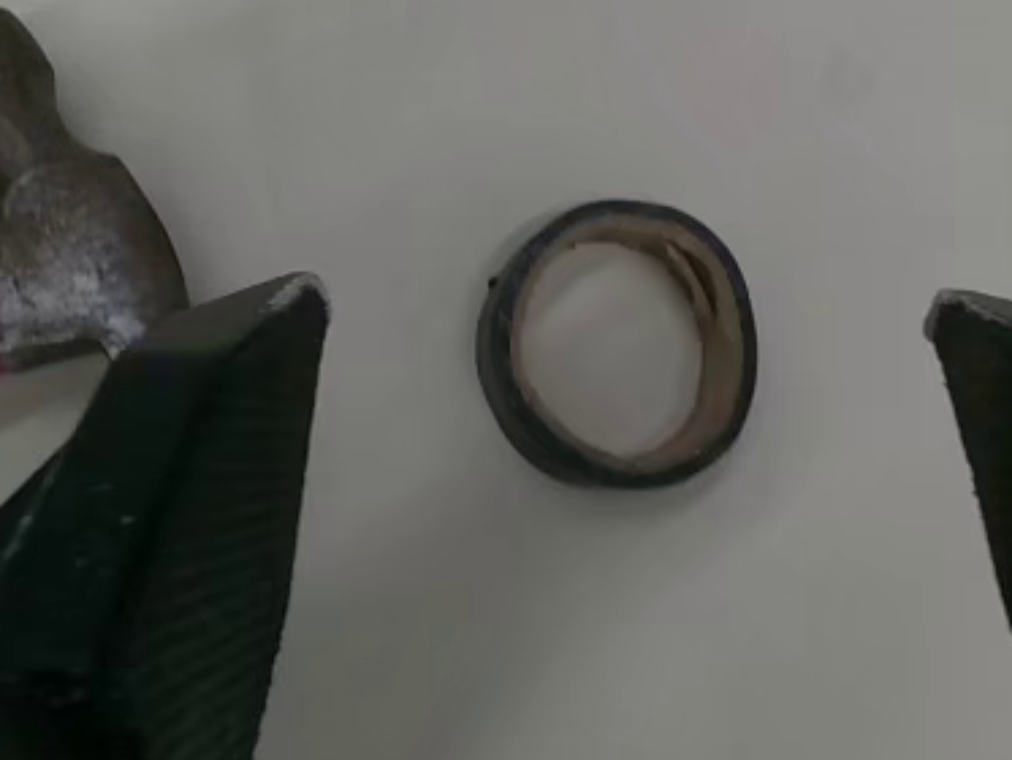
To fit around the tape roll, the fingers should spread 4 centimetres.
The distance separating the tape roll and the hammer is roughly 10 centimetres.
The image puts the hammer at a depth of 13 centimetres.
The range from the camera to the tape roll is 16 centimetres.
